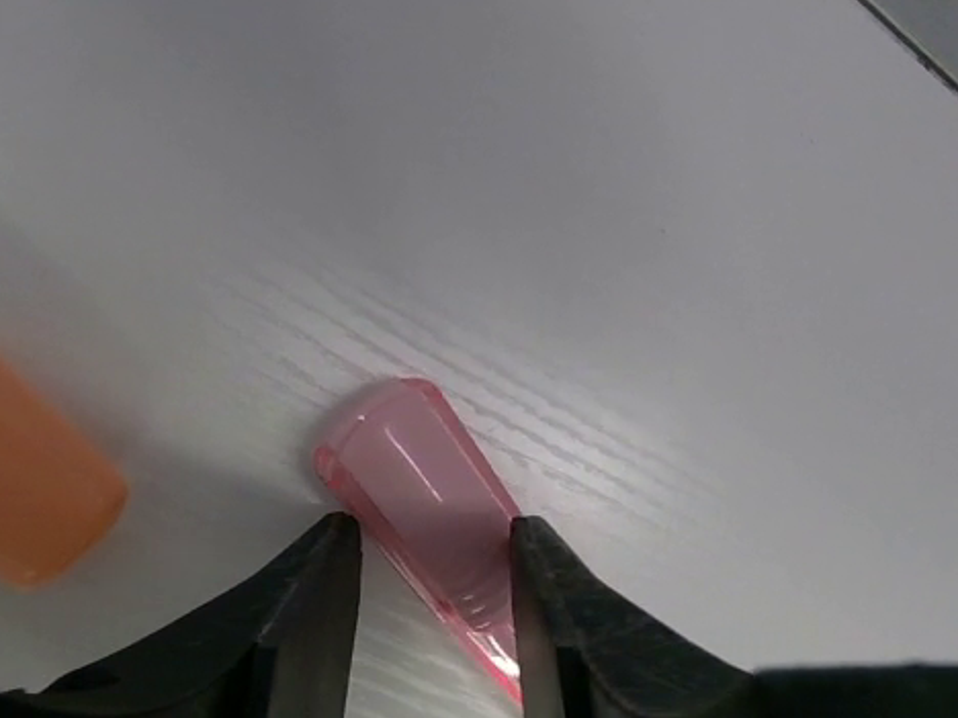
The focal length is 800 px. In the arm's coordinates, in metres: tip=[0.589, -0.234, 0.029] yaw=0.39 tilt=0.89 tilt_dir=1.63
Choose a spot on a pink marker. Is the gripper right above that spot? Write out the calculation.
Pink marker: pixel (398, 457)
Where the gripper would land: (430, 529)
Offset right in the image: about -0.006 m
Offset up in the image: about 0.014 m
Image right, in the arm's axes = (cos(yaw), sin(yaw)) = (cos(0.39), sin(0.39)) = (0.925, 0.380)
Image up, in the arm's axes = (-sin(yaw), cos(yaw)) = (-0.380, 0.925)
Move = offset right * image right + offset up * image up = -0.006 * (0.925, 0.380) + 0.014 * (-0.380, 0.925) = (-0.011, 0.011) m
Goal = tip + move = (0.589, -0.234) + (-0.011, 0.011) = (0.578, -0.223) m
Distance to move = sqrt((-0.011)^2 + 0.011^2) = 0.016 m
Lined up (within 0.02 m)? 0.016 < 0.02, so yes
